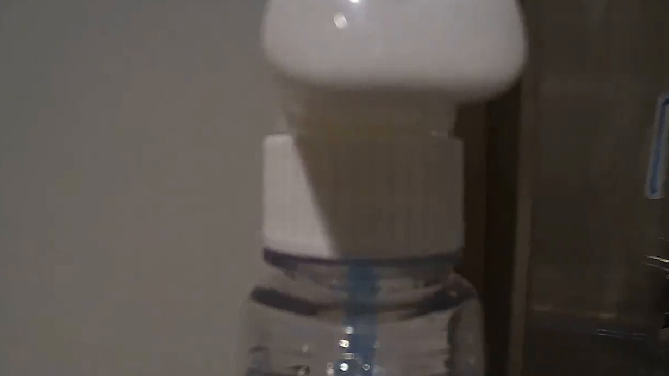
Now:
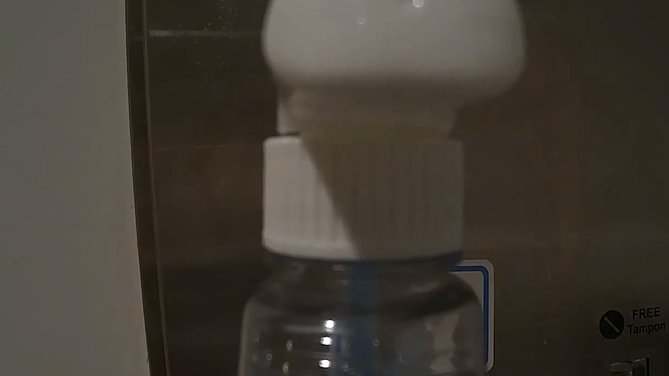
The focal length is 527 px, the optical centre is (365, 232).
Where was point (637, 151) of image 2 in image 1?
out of view
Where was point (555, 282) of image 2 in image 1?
out of view
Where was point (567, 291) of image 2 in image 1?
out of view
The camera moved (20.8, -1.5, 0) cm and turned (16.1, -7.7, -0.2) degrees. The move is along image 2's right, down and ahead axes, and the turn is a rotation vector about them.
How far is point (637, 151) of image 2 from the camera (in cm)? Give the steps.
In image 1: out of view, so can't triangulate
Depth ≈ 28.7 cm
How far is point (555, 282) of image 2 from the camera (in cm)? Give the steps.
In image 1: out of view, so can't triangulate
Depth ≈ 27.8 cm
